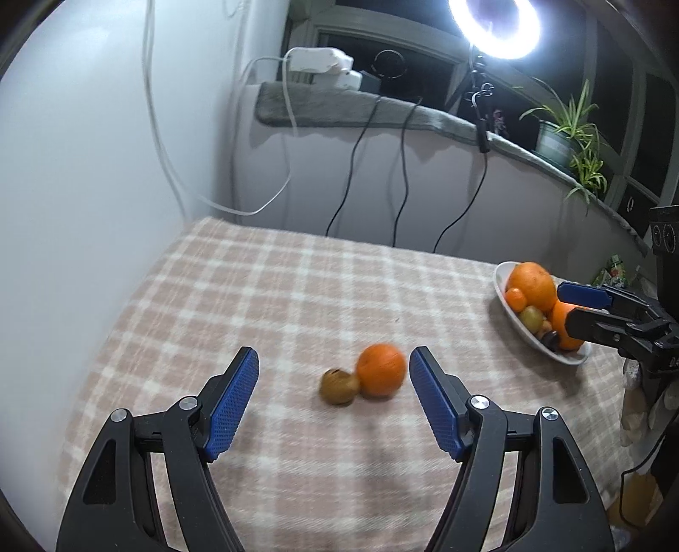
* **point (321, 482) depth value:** 5.0in
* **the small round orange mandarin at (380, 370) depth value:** 6.7in
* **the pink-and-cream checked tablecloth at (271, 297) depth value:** 9.6in
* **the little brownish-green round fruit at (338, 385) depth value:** 6.6in
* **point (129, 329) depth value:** 7.1in
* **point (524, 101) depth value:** 32.1in
